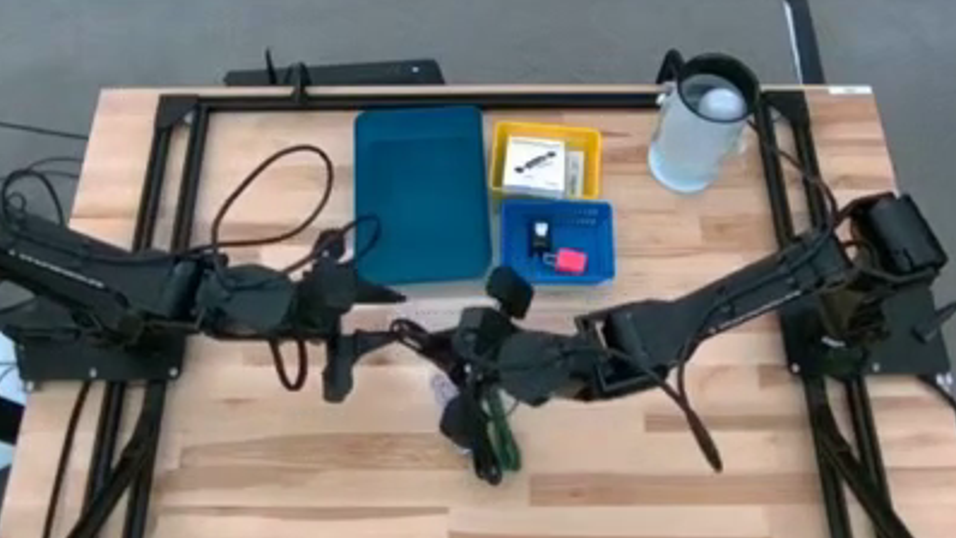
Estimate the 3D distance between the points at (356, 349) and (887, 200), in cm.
53.1
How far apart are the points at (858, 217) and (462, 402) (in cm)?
40.8
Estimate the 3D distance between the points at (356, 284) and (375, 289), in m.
0.025
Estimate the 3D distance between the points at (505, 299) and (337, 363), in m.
0.186
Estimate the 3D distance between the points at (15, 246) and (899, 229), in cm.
79.0
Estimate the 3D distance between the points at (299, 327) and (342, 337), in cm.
4.6
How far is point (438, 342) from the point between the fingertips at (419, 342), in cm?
2.2
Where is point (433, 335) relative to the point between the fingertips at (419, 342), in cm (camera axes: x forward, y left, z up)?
-1.3, -1.7, 1.0
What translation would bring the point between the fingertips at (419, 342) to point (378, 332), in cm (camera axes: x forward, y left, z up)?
-1.7, 4.3, 1.3
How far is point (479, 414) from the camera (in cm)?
77.0
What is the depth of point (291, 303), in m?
0.794
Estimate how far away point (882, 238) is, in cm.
67.2
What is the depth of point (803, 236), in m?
0.660
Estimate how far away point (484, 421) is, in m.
0.780
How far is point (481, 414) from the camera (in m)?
0.774
